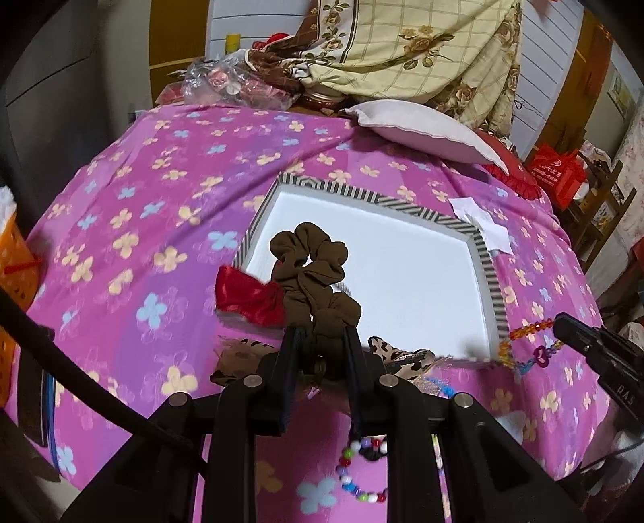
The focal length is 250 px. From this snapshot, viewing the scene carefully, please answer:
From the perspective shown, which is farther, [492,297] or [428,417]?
[492,297]

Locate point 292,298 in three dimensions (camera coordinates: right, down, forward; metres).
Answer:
(-0.016, 0.015, 0.129)

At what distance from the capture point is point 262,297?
0.692 feet

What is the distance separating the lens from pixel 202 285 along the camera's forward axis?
251 millimetres

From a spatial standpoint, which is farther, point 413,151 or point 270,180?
point 413,151

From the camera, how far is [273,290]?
0.22 m

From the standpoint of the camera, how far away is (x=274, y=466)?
16.0 centimetres

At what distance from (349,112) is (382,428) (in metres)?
0.72

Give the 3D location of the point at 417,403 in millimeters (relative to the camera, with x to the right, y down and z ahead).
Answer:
(29, 40, 63)

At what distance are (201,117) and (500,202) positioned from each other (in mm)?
804

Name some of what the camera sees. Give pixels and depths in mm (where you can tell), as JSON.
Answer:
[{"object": "striped tray", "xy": [362, 195], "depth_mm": 346}, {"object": "leopard-print bow", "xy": [399, 356]}, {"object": "brown scrunchie", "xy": [310, 266], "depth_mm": 128}]

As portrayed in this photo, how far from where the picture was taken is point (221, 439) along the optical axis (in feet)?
0.17

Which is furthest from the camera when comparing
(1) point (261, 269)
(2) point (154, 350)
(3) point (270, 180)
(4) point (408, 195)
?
(4) point (408, 195)

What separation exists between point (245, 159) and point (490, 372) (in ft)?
1.69

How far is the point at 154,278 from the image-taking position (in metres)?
0.24

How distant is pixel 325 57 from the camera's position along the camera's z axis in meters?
0.66

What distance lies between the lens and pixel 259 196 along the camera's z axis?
35.0 cm

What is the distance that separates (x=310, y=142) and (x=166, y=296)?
1.332 ft
